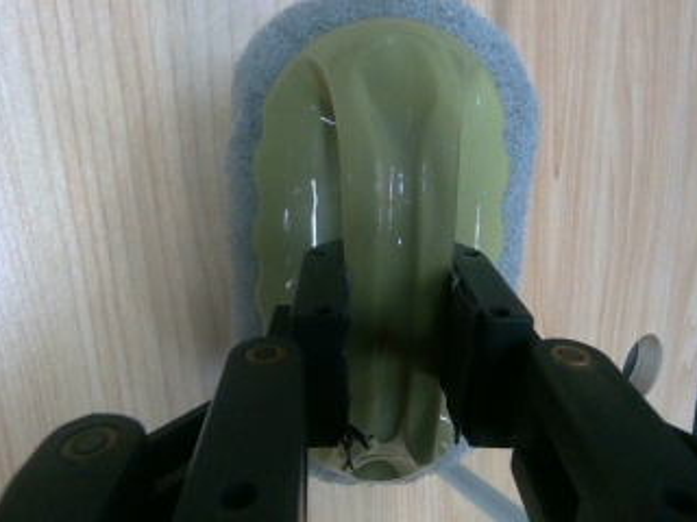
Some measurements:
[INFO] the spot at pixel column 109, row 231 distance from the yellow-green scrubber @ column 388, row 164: 11 cm.
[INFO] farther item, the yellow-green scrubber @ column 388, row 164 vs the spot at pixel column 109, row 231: The spot at pixel column 109, row 231.
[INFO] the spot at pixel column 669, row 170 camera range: 30 cm.
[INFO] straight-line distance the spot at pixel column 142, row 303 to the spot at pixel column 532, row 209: 19 cm.
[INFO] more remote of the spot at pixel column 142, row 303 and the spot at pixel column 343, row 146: The spot at pixel column 142, row 303.
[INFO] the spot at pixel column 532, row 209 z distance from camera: 25 cm.
